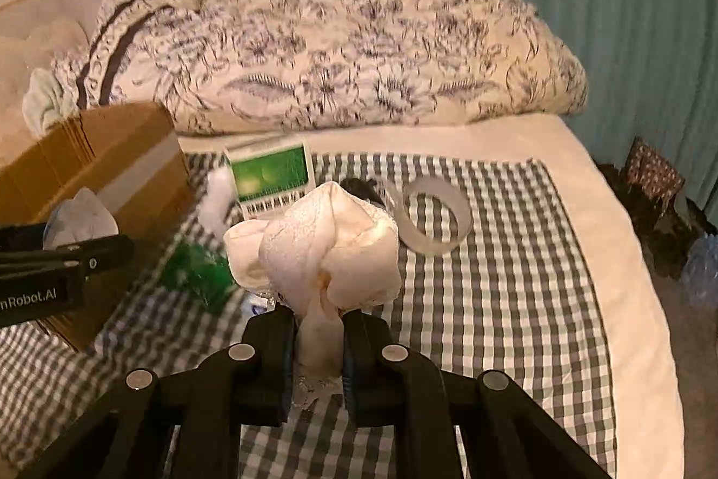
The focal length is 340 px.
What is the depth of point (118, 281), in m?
0.319
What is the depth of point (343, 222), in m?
0.105
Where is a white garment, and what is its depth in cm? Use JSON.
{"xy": [330, 255], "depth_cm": 10.0}
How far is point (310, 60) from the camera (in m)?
0.534
